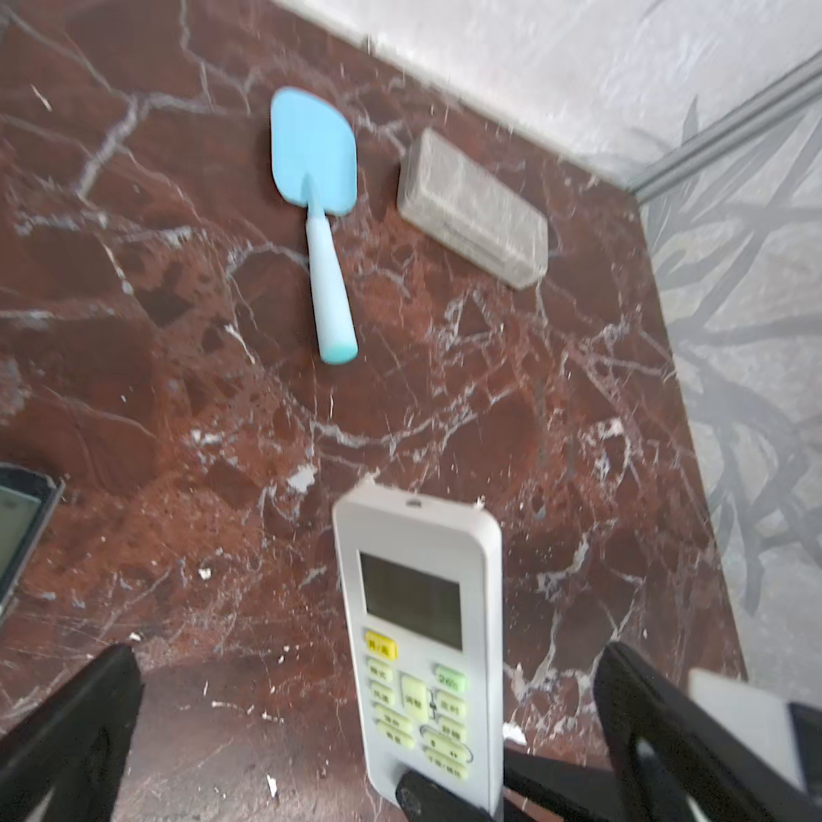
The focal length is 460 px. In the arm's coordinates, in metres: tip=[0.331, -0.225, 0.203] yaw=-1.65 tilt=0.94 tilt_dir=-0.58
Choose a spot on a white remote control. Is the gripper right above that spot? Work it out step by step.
White remote control: at (418, 546)
Where the gripper would land: (166, 615)
Gap right in the picture: about 0.031 m
Gap up in the picture: about 0.026 m
Picture right, in the arm's axes = (cos(yaw), sin(yaw)) = (cos(-1.65), sin(-1.65)) = (-0.079, -0.997)
Picture up, in the arm's axes = (-sin(yaw), cos(yaw)) = (0.997, -0.079)
Move = gap right * picture right + gap up * picture up = 0.031 * (-0.079, -0.997) + 0.026 * (0.997, -0.079) = (0.023, -0.033) m
Goal = tip + move = (0.331, -0.225) + (0.023, -0.033) = (0.354, -0.258) m
Length of the move = sqrt(0.023^2 + (-0.033)^2) = 0.040 m
Lined up (within 0.02 m)? 0.040 >= 0.02, so no
